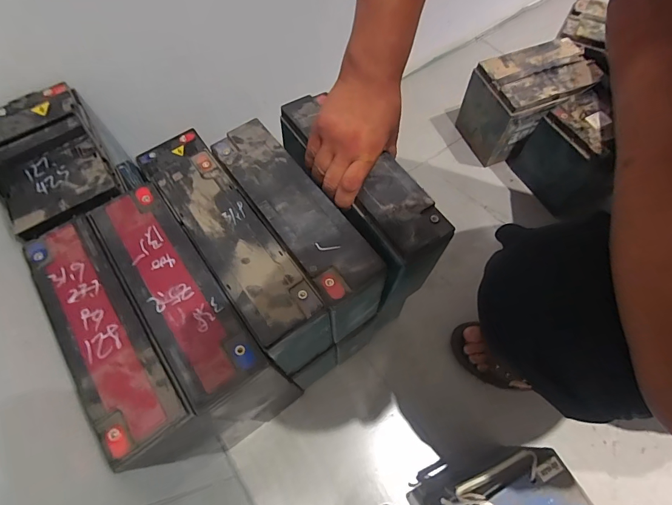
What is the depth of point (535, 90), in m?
0.731
